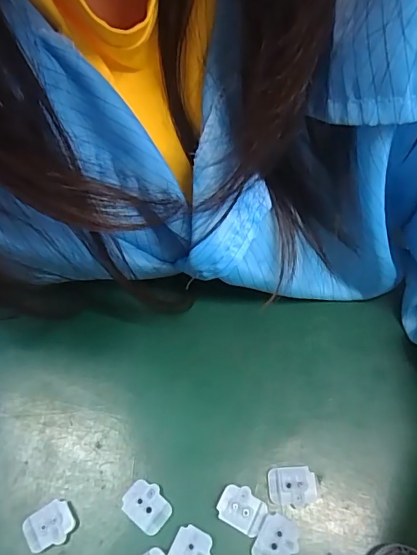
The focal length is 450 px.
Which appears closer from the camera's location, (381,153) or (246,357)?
(381,153)

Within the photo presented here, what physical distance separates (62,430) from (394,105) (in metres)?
0.205

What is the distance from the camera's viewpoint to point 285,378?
23.3 cm

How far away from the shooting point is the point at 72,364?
0.783 ft

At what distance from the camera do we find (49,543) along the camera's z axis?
0.197 metres

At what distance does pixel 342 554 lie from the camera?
0.194m

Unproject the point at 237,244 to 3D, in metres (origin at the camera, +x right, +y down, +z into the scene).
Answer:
(0.013, -0.015, 0.204)

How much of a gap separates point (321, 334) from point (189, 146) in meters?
0.122

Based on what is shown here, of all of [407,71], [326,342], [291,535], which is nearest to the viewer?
[407,71]

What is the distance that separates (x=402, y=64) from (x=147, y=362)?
0.178m

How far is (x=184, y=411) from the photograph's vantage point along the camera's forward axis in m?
0.231

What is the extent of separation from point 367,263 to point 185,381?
111 millimetres

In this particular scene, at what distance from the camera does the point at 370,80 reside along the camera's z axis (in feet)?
0.493

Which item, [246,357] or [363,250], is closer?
[363,250]

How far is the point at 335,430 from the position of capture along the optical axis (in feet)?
0.726

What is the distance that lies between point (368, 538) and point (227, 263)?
0.448ft

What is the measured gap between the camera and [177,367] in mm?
240

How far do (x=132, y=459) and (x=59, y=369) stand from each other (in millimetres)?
61

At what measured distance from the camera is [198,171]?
187mm

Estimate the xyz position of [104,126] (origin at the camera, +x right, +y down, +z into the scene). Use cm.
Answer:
(-4.3, -6.3, 18.7)

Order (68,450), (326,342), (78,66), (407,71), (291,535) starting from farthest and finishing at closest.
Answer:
(326,342), (68,450), (291,535), (78,66), (407,71)

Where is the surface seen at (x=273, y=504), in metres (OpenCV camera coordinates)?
(0.030, 0.104, 0.203)
